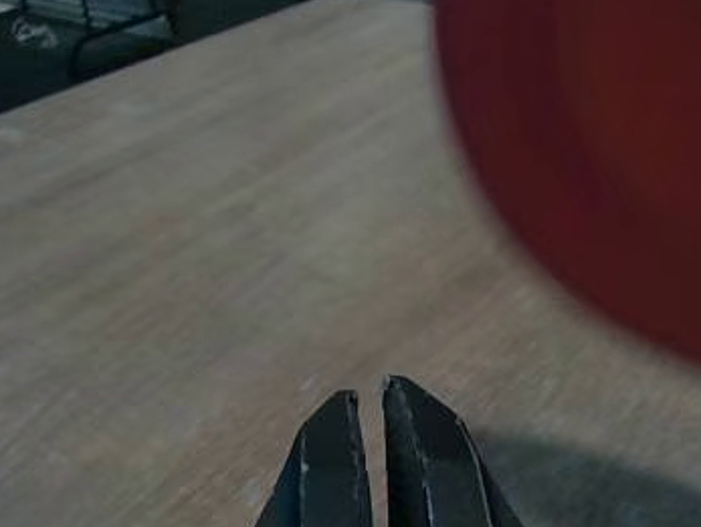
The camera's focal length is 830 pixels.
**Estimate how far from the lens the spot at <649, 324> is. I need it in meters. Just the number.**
0.247

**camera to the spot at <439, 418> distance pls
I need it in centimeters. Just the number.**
9.3

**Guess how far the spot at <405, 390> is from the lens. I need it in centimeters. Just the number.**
9.9

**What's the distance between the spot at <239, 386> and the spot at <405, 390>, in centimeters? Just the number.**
25.7

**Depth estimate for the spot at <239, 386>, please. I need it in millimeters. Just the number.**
348

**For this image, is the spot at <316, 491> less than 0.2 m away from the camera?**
Yes

